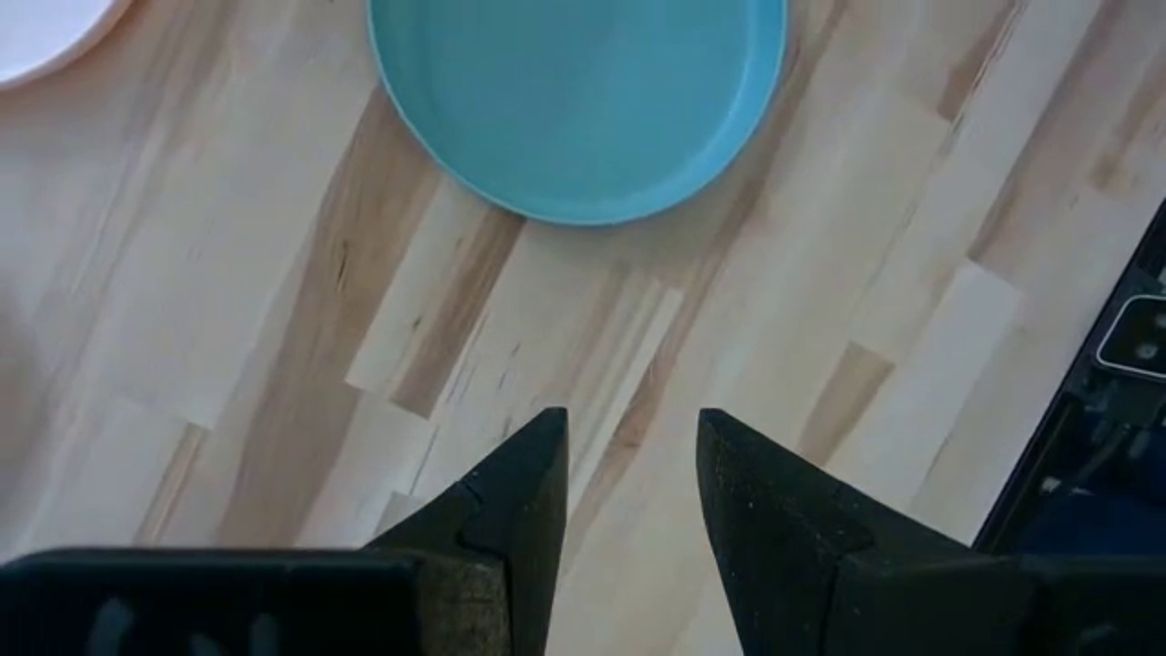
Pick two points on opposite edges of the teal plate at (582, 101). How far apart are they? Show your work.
True size ≈ 16.7 cm
Edge pixels: (399, 112), (764, 112)
Size in pixels = 764 - 399 = 365 px
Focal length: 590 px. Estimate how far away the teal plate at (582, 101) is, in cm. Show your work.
Depth = focal length · true size / size in pixels = 590 · 16.7 / 365 = 27.0 cm
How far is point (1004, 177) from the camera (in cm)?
31.9
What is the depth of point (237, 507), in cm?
28.5
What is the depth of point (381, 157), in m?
0.273
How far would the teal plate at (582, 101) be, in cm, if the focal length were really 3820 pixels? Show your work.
Depth = focal length · true size / size in pixels = 3820 · 16.7 / 365 = 174.8 cm
